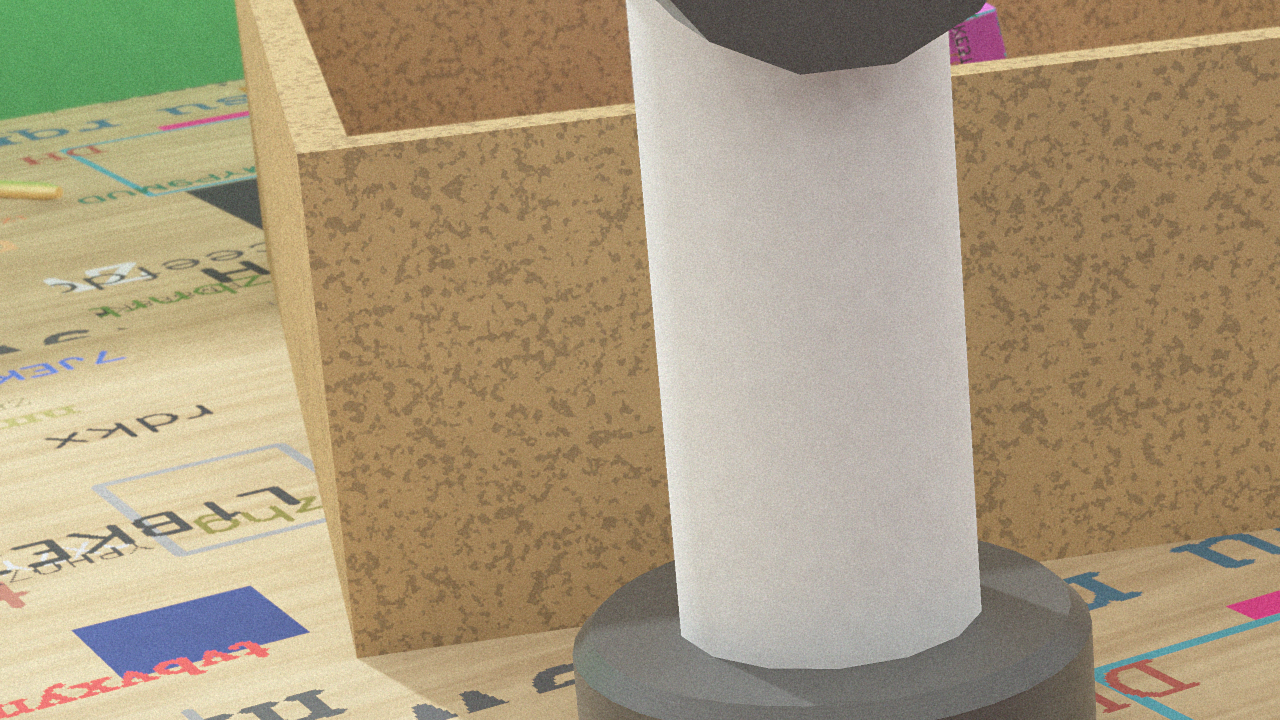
I'd like the distance from the camera to the spot at pixel column 1248, row 385.
Answer: Roughly 72.9 centimetres
Tell me the distance between the spot at pixel column 831, row 91 and the spot at pixel column 1248, row 385.
Answer: Roughly 21.2 centimetres
Along the camera's depth axis, how much farther is the spot at pixel column 499, row 32 than the spot at pixel column 1277, row 417?
Answer: Roughly 33.7 centimetres
If I'm looking through this camera, how far away is the spot at pixel column 831, row 91?
Answer: Roughly 55.7 centimetres
